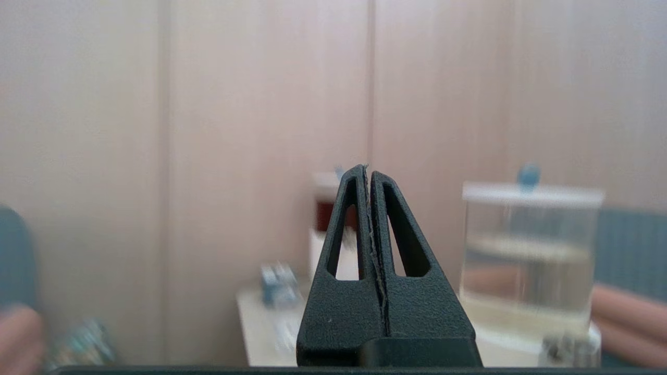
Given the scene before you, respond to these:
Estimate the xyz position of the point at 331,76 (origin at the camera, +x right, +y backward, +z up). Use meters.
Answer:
(-0.012, -1.425, 0.474)

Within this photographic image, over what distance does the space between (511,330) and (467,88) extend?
1.265 m

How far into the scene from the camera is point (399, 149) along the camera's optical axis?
154.4 cm

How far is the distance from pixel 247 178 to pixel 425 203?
769 millimetres

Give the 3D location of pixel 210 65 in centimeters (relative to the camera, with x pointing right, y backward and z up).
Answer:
(-45.1, -123.5, 45.1)

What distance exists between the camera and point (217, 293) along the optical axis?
1310 mm

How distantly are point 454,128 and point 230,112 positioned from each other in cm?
95.1

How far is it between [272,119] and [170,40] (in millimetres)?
432

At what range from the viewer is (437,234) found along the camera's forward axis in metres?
1.478

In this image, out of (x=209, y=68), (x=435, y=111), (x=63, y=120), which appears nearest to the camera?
(x=63, y=120)

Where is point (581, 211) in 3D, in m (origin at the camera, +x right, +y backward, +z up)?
(0.316, -0.434, -0.028)

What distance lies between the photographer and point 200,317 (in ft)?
4.316

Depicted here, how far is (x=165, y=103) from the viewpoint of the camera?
44.81 inches

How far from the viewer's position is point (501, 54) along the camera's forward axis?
1539mm

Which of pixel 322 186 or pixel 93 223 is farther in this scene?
pixel 322 186

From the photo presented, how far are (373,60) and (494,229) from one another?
3.704 feet

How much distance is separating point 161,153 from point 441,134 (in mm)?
1124

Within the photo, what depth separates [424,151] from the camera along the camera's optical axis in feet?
4.967

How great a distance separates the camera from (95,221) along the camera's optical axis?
1048mm

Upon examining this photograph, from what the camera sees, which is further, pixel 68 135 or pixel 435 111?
pixel 435 111

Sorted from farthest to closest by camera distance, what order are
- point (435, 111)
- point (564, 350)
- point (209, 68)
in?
point (435, 111) → point (209, 68) → point (564, 350)

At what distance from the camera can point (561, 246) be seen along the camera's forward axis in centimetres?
44.3

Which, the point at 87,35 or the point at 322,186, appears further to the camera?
the point at 322,186
